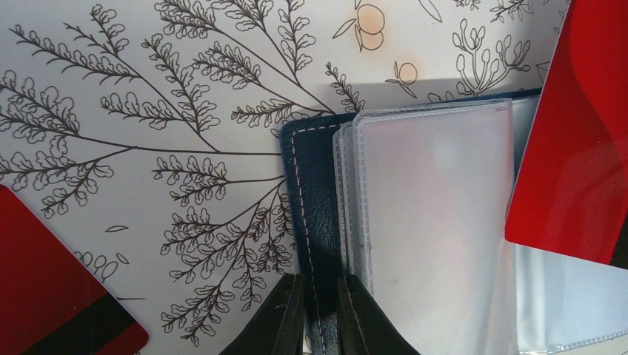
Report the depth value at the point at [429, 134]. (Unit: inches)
Approximately 3.6 in.
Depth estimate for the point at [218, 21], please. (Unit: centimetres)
Close to 8.4 cm.
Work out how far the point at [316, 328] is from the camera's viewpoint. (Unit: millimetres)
Its depth is about 98 mm.
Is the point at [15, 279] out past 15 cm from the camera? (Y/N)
N
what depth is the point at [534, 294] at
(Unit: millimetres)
About 115 mm.
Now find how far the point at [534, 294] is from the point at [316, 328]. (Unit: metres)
Around 0.081 m, point to point.
